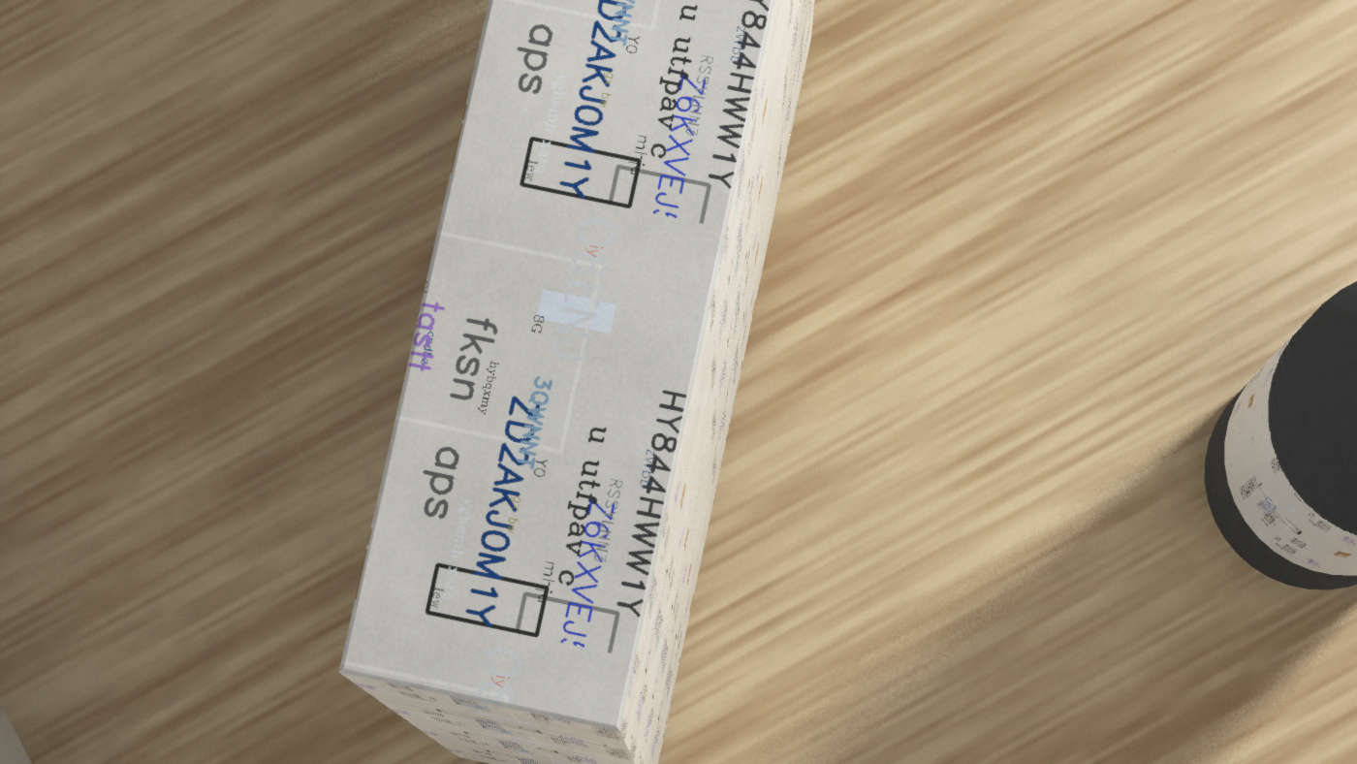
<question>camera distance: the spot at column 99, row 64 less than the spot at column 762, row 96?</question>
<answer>nope</answer>
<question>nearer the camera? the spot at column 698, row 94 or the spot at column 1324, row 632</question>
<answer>the spot at column 698, row 94</answer>
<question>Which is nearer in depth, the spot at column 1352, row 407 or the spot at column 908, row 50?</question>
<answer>the spot at column 1352, row 407</answer>
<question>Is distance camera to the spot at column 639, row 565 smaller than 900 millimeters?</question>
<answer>yep</answer>
